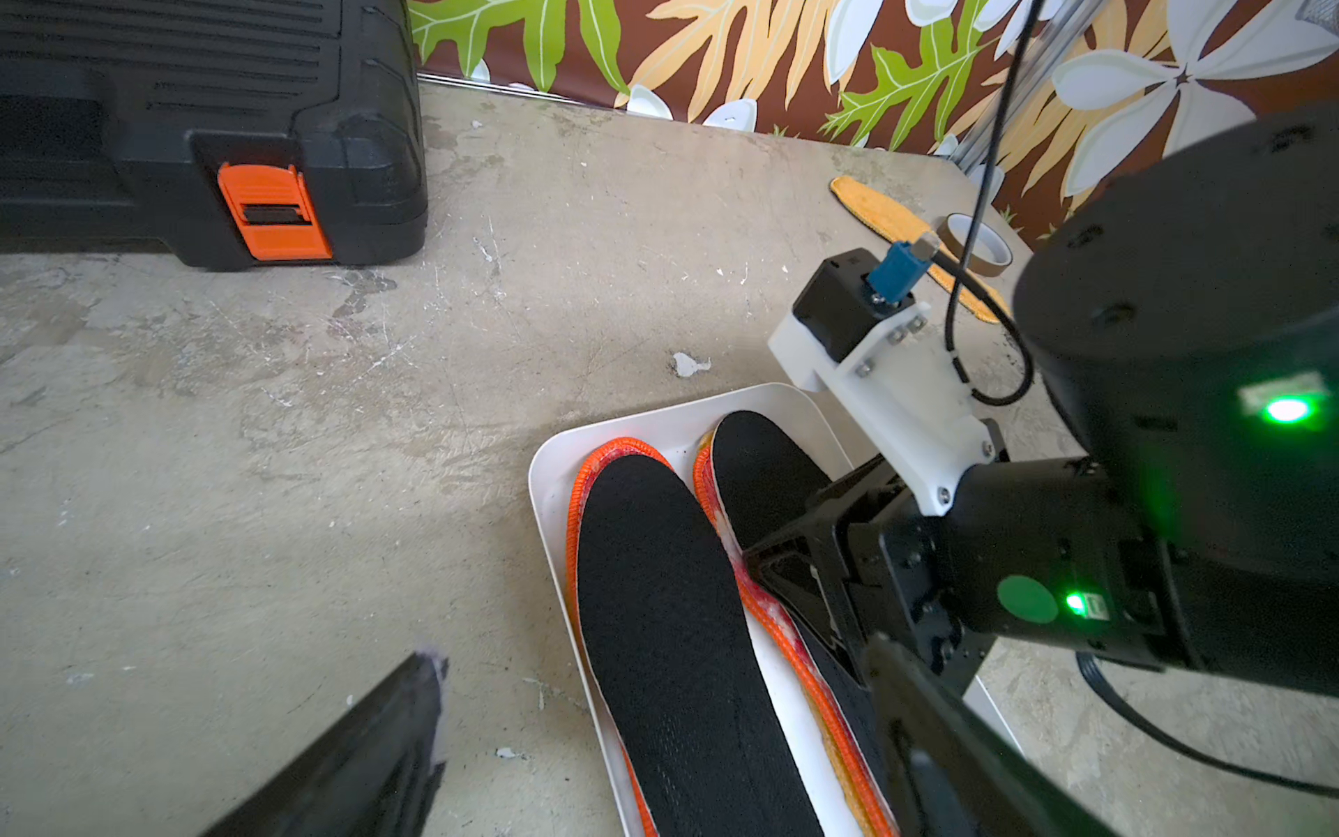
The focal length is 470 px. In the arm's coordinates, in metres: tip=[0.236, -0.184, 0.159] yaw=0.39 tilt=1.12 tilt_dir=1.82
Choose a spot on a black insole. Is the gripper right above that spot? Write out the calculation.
Black insole: at (657, 594)
Where the gripper would land: (573, 730)
Error right in the picture ≈ 0.031 m
Error up in the picture ≈ 0.050 m
Picture right, in the arm's axes = (cos(yaw), sin(yaw)) = (cos(0.39), sin(0.39)) = (0.925, 0.380)
Picture up, in the arm's axes = (-sin(yaw), cos(yaw)) = (-0.380, 0.925)
Move = error right × picture right + error up × picture up = 0.031 × (0.925, 0.380) + 0.050 × (-0.380, 0.925) = (0.010, 0.058) m
New position = tip + move = (0.236, -0.184) + (0.010, 0.058) = (0.246, -0.126) m
Length of the move = √(0.010² + 0.058²) = 0.059 m
Lined up (within 0.02 m)? 0.059 ≥ 0.02, so no
